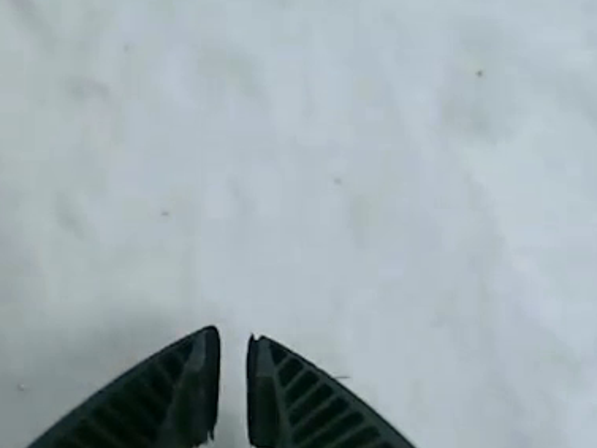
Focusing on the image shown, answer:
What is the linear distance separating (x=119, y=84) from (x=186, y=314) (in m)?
0.06

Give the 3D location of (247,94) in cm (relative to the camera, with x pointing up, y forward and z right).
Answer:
(3.0, 16.9, -1.2)

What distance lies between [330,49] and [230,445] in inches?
3.71

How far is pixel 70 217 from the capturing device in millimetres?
162

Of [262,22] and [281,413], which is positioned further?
[262,22]

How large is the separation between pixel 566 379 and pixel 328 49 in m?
0.09

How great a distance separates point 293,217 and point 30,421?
74mm

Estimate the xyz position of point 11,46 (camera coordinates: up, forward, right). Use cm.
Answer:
(4.2, 17.1, -6.8)

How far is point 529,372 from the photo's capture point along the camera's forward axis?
0.16 metres

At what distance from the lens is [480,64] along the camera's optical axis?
0.17 m

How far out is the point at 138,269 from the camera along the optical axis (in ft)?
0.53

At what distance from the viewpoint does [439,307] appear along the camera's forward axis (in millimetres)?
160

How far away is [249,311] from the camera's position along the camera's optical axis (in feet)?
0.52

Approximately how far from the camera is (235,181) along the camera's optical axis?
16.5cm

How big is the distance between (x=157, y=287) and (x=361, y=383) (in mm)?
51

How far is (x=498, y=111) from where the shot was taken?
16.9 centimetres

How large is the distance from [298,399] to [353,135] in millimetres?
72

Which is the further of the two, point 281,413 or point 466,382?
point 466,382

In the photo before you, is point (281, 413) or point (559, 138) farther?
point (559, 138)

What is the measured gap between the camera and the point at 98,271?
0.524 feet

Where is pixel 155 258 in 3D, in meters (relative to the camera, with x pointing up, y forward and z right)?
(-0.008, 0.161, -0.032)
